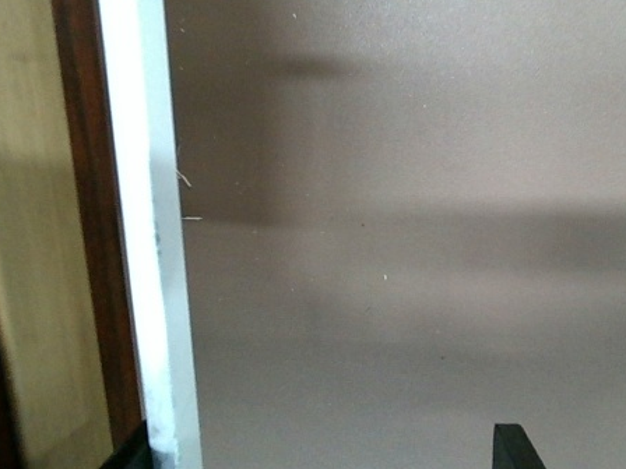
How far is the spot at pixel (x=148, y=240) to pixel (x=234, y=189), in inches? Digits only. 6.2
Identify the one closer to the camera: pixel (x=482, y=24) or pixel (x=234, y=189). pixel (x=482, y=24)
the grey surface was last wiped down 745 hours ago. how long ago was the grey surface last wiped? 745 hours ago
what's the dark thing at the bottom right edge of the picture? it looks like the tip of one of the gripper's fingers.
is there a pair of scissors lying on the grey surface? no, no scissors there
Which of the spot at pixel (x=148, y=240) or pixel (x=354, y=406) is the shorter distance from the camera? spot at pixel (x=148, y=240)
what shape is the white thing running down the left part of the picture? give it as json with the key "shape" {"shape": "long straight strip"}
